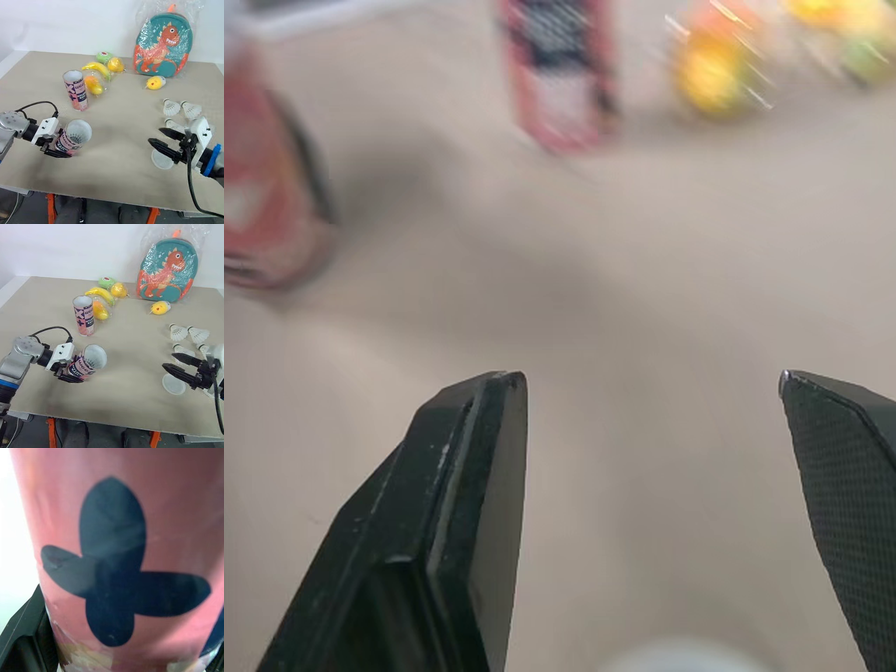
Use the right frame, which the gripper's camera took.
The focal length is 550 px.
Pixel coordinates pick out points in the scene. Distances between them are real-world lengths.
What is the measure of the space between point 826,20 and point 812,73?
6.4 cm

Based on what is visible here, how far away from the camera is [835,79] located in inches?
15.19

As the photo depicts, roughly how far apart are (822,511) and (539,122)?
0.33 meters

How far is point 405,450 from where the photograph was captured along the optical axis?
0.225 feet

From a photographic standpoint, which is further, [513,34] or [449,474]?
[513,34]

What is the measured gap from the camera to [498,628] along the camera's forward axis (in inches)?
2.68

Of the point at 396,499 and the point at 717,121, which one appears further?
the point at 717,121

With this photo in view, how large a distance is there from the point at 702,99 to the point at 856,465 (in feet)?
1.11

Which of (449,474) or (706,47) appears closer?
(449,474)

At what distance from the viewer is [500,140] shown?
38.3 cm

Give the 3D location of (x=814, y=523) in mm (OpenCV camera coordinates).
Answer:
(41, 31, 86)

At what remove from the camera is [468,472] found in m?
0.07

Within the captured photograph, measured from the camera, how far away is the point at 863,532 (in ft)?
0.23

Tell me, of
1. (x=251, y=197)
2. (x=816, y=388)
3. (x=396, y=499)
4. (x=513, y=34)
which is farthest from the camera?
(x=513, y=34)

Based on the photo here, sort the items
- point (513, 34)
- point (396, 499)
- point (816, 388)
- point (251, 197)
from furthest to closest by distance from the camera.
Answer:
point (513, 34), point (251, 197), point (816, 388), point (396, 499)

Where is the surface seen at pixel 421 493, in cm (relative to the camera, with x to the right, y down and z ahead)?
(-1.5, 1.7, 6.2)

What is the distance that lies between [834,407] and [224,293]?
30.7 centimetres

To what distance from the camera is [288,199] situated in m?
0.27

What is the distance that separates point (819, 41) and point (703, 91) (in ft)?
0.43

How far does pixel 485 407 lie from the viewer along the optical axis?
7.7 centimetres

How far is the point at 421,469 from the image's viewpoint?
0.213ft

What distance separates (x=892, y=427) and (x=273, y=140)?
0.26 meters

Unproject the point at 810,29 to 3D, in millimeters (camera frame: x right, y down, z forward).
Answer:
(193, -237, 410)
